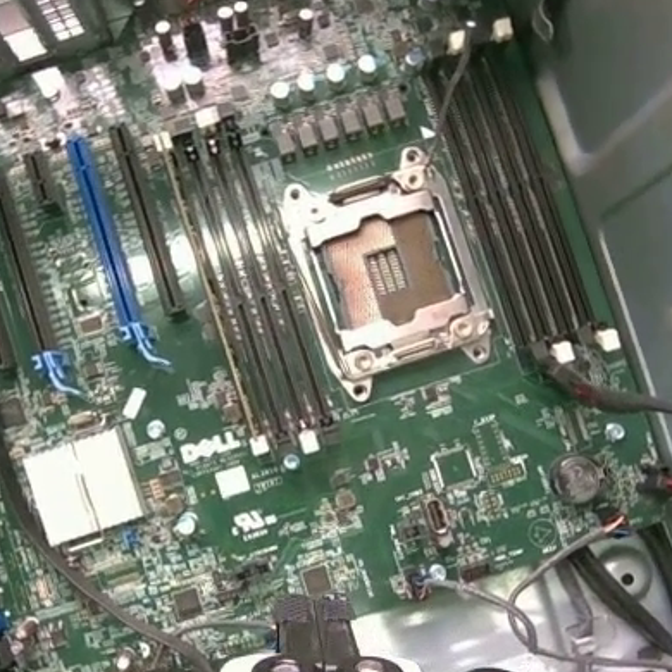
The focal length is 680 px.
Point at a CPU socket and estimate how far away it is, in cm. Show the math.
Pixel: (390, 276)
Edge pixels: (358, 181), (416, 360)
Size in pixels = √((416 - 358)² + (360 - 181)²) = 188 px
Physical size ≈ 8.4 cm
Depth = focal length · physical size / size in pixels = 680 · 8.4 / 188 = 30.4 cm
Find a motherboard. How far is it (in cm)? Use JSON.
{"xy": [274, 259], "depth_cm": 30.5}
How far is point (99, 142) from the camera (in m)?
0.313
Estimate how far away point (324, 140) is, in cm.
30.3
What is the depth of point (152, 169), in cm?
31.1
